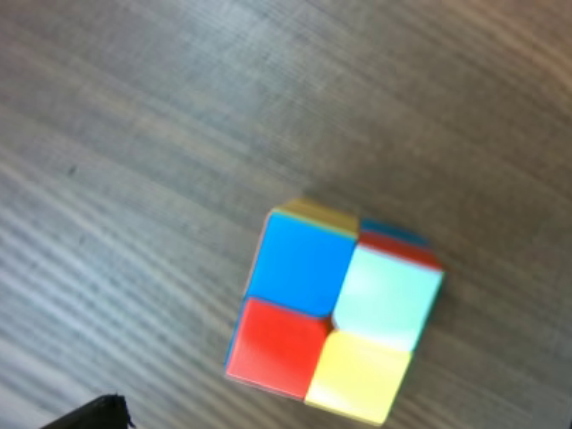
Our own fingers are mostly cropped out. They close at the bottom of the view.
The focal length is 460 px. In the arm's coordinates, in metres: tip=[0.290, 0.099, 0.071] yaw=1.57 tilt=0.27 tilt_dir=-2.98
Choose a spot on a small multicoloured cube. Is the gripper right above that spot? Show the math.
Small multicoloured cube: pixel (346, 275)
Spot straight below the gripper: (353, 354)
Offset right in the image ≈ -0.002 m
Offset up in the image ≈ 0.023 m
Image right, in the arm's axes = (cos(yaw), sin(yaw)) = (cos(1.57), sin(1.57)) = (0.001, 1.000)
Image up, in the arm's axes = (-sin(yaw), cos(yaw)) = (-1.000, 0.001)
Move = offset right * image right + offset up * image up = -0.002 * (0.001, 1.000) + 0.023 * (-1.000, 0.001) = (-0.023, -0.002) m
Goal = tip + move = (0.290, 0.099) + (-0.023, -0.002) = (0.267, 0.097) m
Distance to move = sqrt((-0.023)^2 + (-0.002)^2) = 0.023 m
Lined up (within 0.02 m)? 0.023 >= 0.02, so no
